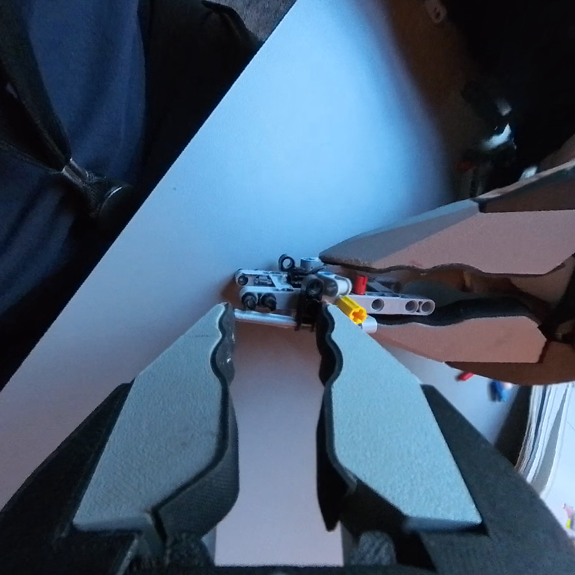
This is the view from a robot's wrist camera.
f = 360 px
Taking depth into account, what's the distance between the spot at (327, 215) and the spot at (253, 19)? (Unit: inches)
39.1 inches

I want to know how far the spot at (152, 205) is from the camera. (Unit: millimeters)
183 millimeters

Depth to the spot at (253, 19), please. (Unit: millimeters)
1006 millimeters

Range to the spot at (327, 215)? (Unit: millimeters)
219 millimeters

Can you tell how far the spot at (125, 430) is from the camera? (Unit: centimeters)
7.5 centimeters

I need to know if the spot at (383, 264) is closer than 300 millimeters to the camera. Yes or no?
yes

